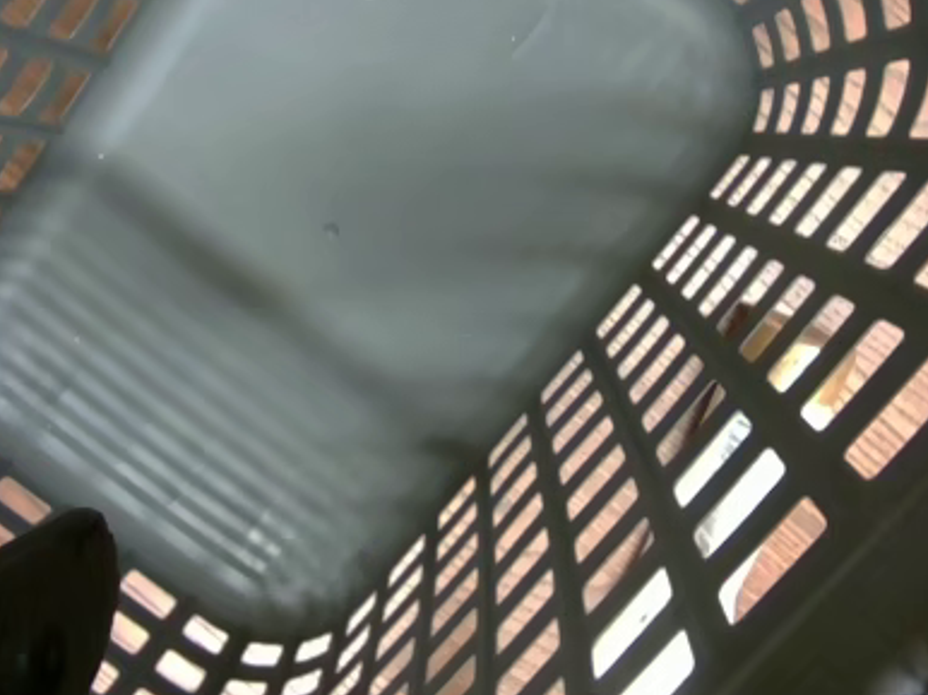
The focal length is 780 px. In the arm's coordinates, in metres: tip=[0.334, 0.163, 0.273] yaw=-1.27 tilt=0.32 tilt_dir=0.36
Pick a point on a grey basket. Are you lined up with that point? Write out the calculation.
Grey basket: at (926, 325)
Where the gripper would land: (524, 276)
Error right in the image ≈ 0.081 m
Error up in the image ≈ 0.018 m (as if seen from straight overhead; perspective puts the point's pixel below the landing spot)
Image right, in the arm's axes = (cos(yaw), sin(yaw)) = (cos(-1.27), sin(-1.27)) = (0.296, -0.955)
Image up, in the arm's axes = (-sin(yaw), cos(yaw)) = (0.955, 0.296)
Move = error right · image right + error up · image up = 0.081 · (0.296, -0.955) + 0.018 · (0.955, 0.296) = (0.041, -0.072) m
New position = tip + move = (0.334, 0.163) + (0.041, -0.072) = (0.375, 0.091) m
Length of the move = √(0.041² + (-0.072)²) = 0.083 m
Lined up (within 0.02 m)? 0.083 ≥ 0.02, so no
